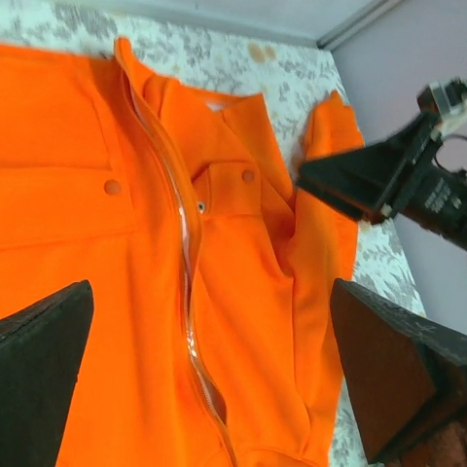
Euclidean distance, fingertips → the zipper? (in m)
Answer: 0.328 m
